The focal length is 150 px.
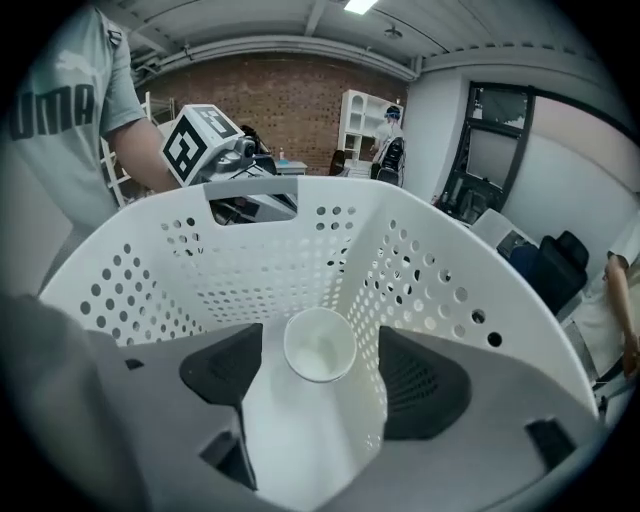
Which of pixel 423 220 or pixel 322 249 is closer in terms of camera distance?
pixel 423 220

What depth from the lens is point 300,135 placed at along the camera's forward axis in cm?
205.0

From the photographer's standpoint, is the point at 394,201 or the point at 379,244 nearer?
the point at 394,201

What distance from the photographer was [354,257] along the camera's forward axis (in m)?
0.17

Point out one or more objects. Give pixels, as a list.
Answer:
- cup (320, 345)

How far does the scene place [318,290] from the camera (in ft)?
0.66

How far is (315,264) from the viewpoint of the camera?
17.3 cm

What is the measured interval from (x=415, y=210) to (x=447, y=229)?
0.03 meters

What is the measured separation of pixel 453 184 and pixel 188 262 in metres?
3.07

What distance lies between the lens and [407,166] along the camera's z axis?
223.2cm

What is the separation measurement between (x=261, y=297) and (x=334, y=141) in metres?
2.85

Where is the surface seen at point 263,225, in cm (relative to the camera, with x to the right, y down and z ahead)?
(-5.2, -2.7, 13.3)

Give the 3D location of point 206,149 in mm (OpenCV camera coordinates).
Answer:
(-110, -102, 108)

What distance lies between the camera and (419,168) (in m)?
2.05

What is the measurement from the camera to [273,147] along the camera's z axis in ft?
6.80

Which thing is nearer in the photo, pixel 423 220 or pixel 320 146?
pixel 423 220

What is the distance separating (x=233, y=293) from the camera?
171 millimetres

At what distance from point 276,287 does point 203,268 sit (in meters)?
0.09
